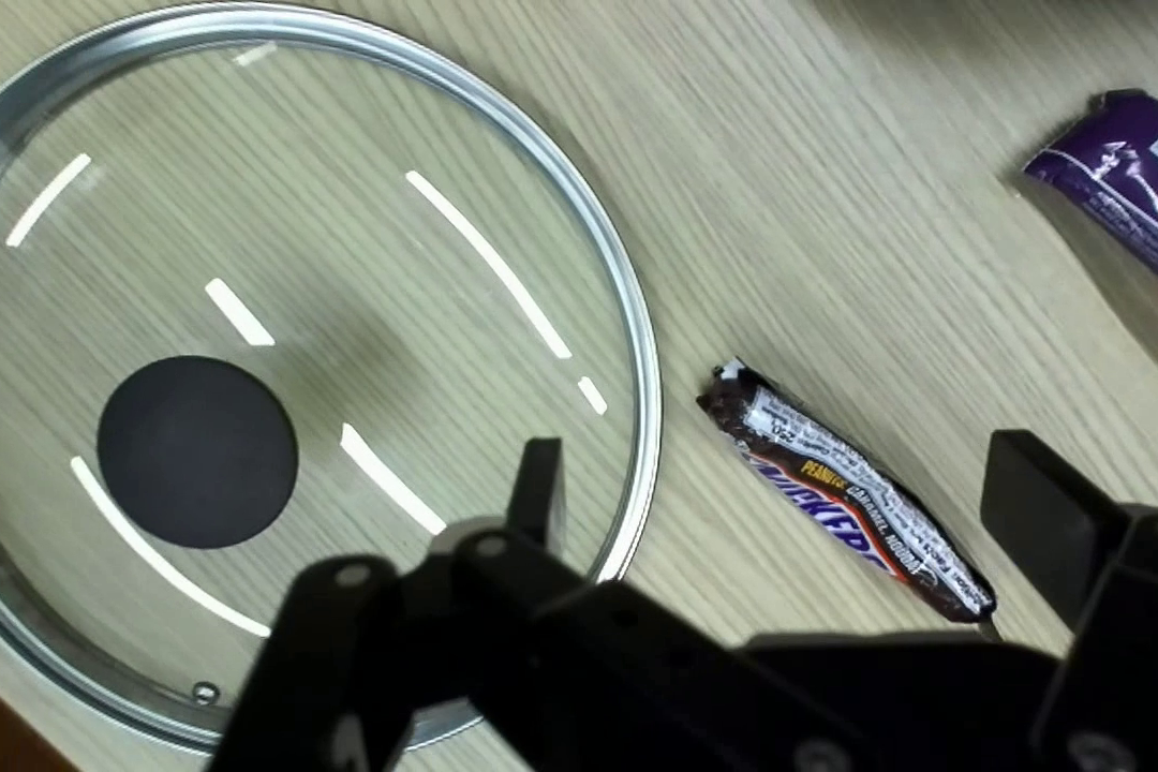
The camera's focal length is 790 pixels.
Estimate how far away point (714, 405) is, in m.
0.27
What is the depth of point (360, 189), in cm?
28.0
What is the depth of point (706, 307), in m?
0.29
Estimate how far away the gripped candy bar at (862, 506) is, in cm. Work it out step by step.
Real span ≈ 12.6 cm
Edge pixels: (711, 383), (991, 612)
Apparent span = √((991 − 711)² + (612 − 383)²) = 362 px
Distance = focal length × real span ÷ apparent span = 790 × 12.6 ÷ 362 = 27.5 cm
